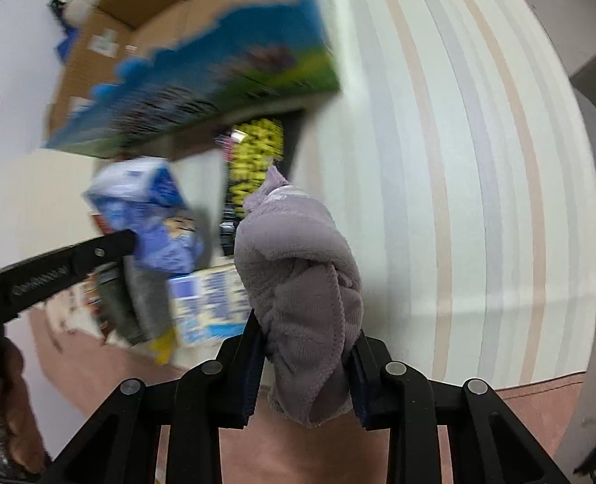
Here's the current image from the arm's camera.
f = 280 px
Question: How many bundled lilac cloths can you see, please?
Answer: Just one

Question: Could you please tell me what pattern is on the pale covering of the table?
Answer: Stripes

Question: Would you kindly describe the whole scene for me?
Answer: A black gripper is holding a bundled, soft-looking lilac cloth above a table with a pale covering. To the left are some colourful packets and an open cardboard box with a blue printed side. Part of a person's hand is visible at the left edge, near a black bar.

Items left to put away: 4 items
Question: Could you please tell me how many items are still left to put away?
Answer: There are 4 items left to put away.

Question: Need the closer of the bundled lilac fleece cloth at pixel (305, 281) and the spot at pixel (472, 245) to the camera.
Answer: the bundled lilac fleece cloth at pixel (305, 281)

